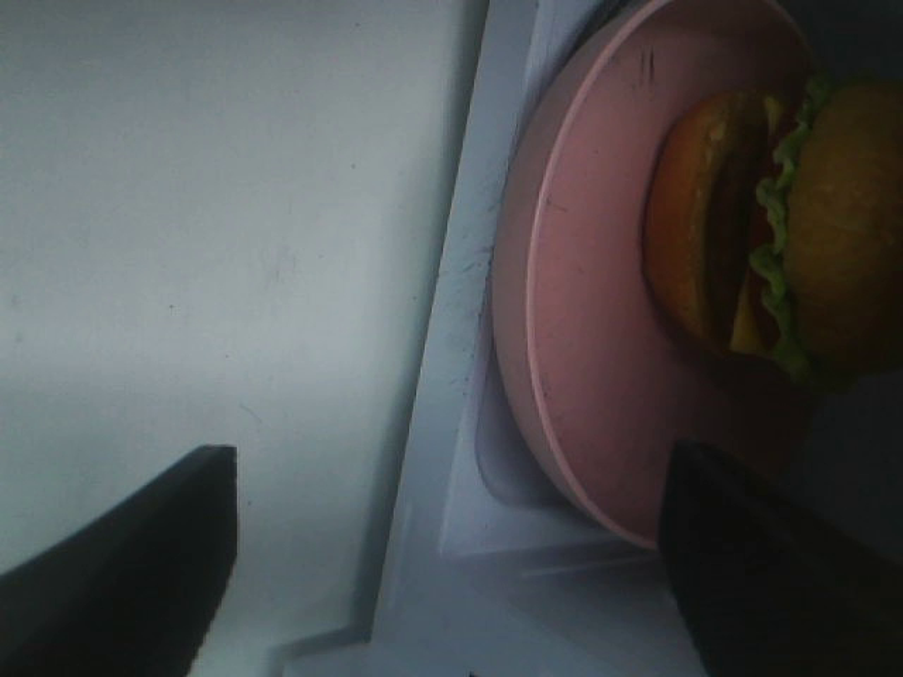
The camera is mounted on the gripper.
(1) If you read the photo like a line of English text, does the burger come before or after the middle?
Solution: After.
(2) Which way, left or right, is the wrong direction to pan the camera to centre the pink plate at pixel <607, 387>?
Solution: Left.
